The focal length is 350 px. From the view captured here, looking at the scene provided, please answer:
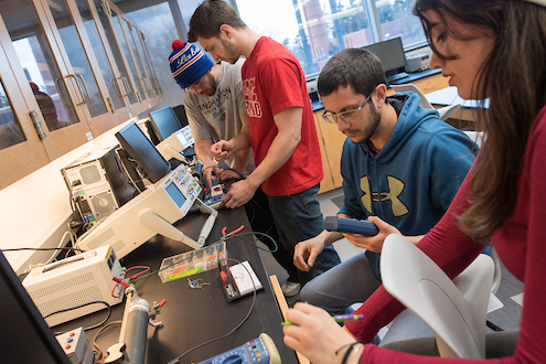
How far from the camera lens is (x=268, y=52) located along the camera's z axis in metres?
1.61

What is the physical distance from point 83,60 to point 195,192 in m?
1.04

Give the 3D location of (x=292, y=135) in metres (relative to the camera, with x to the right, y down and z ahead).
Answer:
(0.09, -0.21, 1.60)

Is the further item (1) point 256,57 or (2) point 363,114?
(1) point 256,57

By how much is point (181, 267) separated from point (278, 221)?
0.71m

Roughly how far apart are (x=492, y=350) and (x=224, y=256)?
2.68 feet

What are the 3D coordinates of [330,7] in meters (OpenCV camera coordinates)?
(0.78, -2.39, 4.82)

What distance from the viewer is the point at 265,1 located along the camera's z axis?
15.7 feet

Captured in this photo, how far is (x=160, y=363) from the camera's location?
860 mm

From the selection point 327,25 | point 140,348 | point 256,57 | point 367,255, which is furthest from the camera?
point 327,25

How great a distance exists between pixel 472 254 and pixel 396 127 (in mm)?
486

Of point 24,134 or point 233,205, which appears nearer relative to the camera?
point 24,134

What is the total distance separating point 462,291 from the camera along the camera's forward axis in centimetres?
84

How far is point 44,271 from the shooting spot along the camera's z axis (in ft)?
3.72

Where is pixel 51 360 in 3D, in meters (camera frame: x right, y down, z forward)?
(-0.40, 0.32, 0.63)

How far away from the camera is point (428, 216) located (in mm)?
1204

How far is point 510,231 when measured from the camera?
2.10 ft

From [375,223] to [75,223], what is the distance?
1.44 metres

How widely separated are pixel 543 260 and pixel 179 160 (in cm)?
251

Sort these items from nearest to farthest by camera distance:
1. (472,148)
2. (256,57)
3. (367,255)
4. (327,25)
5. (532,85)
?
(532,85), (472,148), (367,255), (256,57), (327,25)

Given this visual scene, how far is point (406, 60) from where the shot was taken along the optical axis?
14.7 feet

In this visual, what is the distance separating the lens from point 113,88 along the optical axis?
2387 mm

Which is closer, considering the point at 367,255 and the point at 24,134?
the point at 24,134
